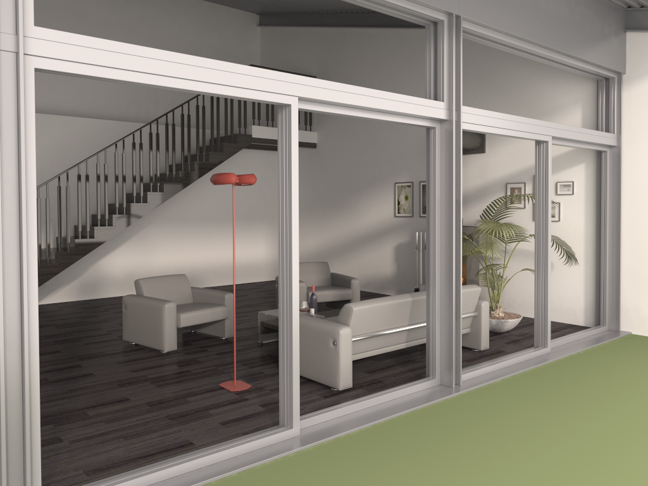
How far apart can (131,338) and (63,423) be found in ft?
7.36

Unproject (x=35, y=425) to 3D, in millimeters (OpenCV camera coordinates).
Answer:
(-1362, 963, 2645)

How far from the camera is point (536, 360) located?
17.8ft

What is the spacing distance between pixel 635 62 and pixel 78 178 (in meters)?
7.53

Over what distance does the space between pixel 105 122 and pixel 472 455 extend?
8186 mm

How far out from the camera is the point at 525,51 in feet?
18.2

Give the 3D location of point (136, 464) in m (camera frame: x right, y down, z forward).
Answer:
(-1.11, 1.43, 3.30)

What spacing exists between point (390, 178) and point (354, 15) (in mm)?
3113

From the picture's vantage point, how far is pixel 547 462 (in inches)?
130

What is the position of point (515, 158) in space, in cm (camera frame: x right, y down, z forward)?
(265, -87, 776)

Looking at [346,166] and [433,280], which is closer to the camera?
[433,280]

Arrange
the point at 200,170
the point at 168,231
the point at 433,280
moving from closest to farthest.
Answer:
the point at 433,280, the point at 200,170, the point at 168,231

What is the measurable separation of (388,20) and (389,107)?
6000 millimetres

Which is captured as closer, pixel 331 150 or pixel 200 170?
pixel 200 170

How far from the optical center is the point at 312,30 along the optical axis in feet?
36.5

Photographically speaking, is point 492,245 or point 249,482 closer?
point 249,482

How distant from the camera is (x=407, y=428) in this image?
382 cm

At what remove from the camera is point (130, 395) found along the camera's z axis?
4524 millimetres

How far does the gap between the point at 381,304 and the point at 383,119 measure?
62.6 inches

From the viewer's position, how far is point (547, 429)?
12.4 feet

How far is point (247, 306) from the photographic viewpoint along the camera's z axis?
8.57m

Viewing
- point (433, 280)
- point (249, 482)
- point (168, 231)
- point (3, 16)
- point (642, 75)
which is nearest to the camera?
point (3, 16)

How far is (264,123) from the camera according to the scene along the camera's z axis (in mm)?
12492
